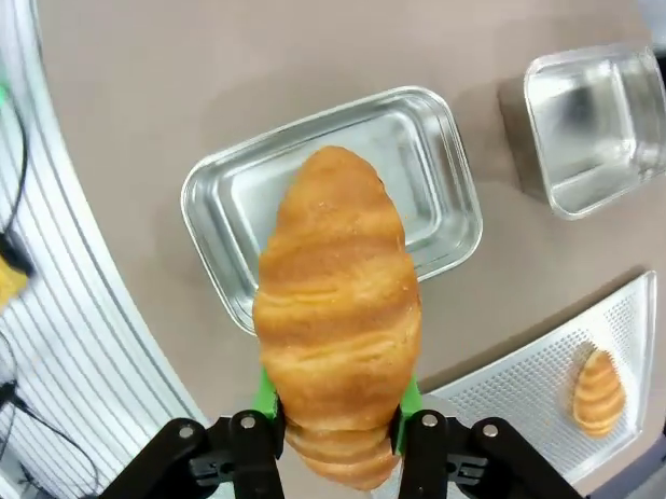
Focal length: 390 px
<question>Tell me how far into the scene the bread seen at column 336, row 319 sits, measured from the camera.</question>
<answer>10.6 cm</answer>
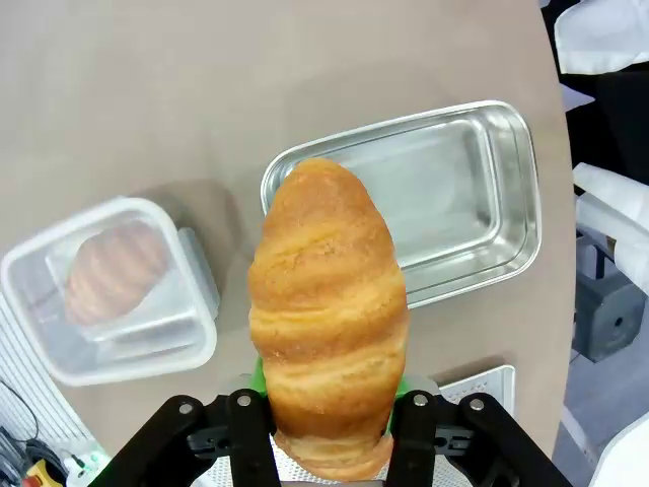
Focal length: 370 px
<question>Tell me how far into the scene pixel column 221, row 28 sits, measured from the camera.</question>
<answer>23.5 cm</answer>
